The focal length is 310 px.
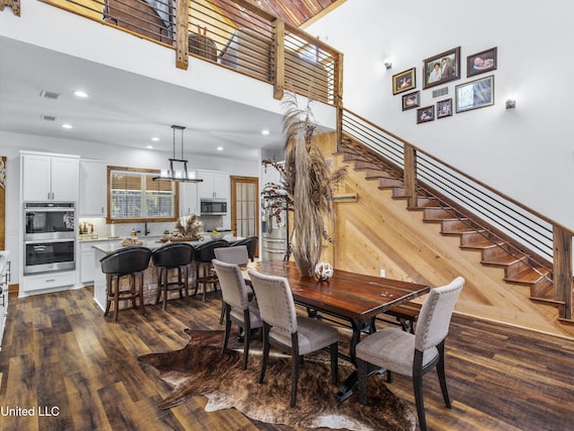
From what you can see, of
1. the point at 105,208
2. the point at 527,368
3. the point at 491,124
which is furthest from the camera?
the point at 105,208

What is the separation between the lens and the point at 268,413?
2.13 metres

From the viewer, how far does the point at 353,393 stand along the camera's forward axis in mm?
2295

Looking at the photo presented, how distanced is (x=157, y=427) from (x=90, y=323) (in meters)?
2.50

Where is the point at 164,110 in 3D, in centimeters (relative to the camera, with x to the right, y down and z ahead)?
(-175, -151, 450)

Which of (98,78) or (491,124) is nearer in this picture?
(98,78)

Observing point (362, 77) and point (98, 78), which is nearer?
point (98, 78)

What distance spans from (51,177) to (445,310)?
634 cm

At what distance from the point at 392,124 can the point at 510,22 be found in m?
2.26

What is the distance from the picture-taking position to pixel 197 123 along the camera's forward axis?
5.21 m

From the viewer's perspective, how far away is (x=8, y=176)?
553 cm

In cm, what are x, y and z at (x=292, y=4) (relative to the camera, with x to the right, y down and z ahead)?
(14, -540, 794)

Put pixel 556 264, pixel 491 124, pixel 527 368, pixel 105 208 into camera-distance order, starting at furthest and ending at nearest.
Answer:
pixel 105 208, pixel 491 124, pixel 556 264, pixel 527 368

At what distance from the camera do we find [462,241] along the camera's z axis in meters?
4.06

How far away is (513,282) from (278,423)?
3229mm

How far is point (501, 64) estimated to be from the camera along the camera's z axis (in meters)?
4.59

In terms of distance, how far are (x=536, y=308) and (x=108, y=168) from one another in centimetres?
758

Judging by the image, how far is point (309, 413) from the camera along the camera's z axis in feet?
6.91

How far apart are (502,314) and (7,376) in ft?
16.7

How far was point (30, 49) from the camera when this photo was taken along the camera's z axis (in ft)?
9.58

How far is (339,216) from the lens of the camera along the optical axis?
5609 mm

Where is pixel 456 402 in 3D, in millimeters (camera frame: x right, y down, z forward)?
(1226, 1348, 2218)

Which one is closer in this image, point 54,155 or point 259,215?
point 54,155
